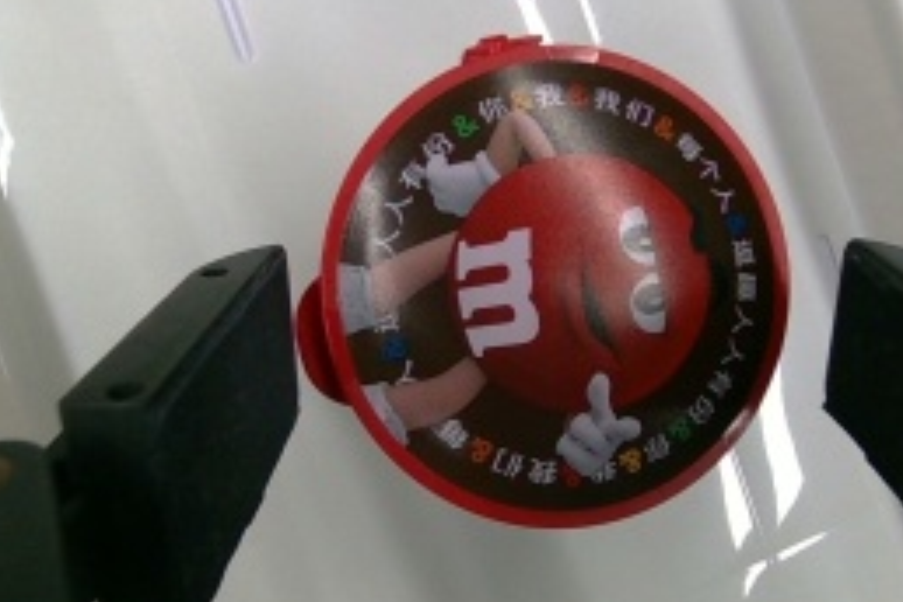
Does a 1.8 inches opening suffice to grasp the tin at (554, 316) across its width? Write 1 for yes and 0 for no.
0
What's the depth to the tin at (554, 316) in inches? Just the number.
3.9
